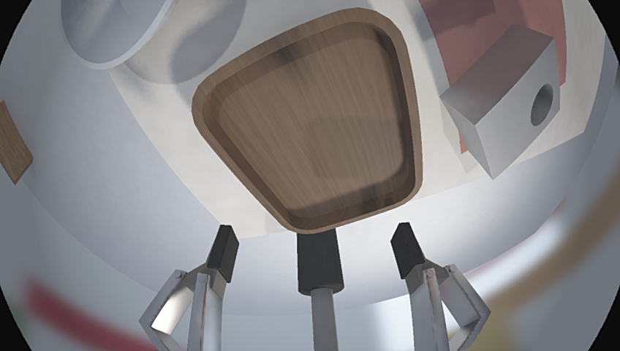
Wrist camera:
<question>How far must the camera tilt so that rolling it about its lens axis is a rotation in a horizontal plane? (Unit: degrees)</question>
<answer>approximately 42°</answer>
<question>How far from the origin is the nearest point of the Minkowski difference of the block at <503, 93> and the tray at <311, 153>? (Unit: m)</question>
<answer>approximately 0.03 m</answer>
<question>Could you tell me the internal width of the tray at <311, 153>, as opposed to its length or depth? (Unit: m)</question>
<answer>approximately 0.12 m</answer>
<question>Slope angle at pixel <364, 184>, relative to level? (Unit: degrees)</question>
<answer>approximately 0°</answer>
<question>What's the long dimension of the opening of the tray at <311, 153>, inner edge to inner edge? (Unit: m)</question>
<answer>approximately 0.15 m</answer>
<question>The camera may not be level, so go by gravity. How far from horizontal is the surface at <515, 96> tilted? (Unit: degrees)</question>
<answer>approximately 0°</answer>
